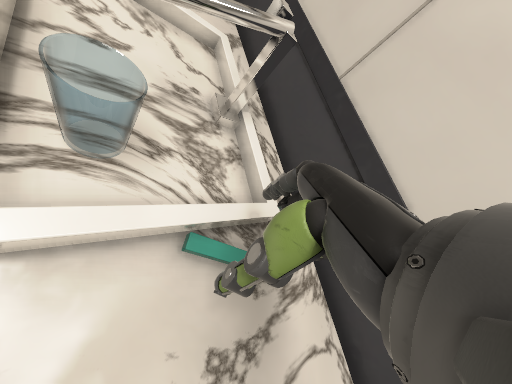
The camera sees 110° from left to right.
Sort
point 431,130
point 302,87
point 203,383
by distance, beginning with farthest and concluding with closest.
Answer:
point 302,87 > point 431,130 > point 203,383

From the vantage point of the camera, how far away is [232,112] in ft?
1.177

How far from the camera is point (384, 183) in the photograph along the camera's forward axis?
309 millimetres

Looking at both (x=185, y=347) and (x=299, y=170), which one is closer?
(x=299, y=170)

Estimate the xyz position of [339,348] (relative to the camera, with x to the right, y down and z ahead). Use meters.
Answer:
(0.149, 0.279, 0.324)

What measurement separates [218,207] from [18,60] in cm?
26.3

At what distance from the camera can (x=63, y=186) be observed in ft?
0.580

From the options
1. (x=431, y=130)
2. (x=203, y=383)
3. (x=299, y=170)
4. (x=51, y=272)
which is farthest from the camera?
(x=431, y=130)

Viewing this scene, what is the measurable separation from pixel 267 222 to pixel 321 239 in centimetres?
25.3

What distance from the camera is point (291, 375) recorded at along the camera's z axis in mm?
248

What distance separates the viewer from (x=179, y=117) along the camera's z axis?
0.989 feet

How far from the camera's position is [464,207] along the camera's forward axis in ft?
0.806

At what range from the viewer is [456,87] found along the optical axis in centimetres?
25.4

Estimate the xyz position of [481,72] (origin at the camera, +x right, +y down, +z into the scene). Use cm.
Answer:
(29.5, -15.6, 23.8)

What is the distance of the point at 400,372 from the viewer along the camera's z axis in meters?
0.048

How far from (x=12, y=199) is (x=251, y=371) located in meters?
0.296

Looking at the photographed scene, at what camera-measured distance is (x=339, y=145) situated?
372mm

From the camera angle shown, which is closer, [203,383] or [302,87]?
[203,383]

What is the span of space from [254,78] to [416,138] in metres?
0.274

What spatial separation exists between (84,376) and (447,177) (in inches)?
17.78

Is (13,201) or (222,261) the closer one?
(13,201)

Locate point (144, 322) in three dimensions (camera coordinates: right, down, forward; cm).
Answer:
(-10.7, 12.6, 17.5)

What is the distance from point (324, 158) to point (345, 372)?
0.390 m
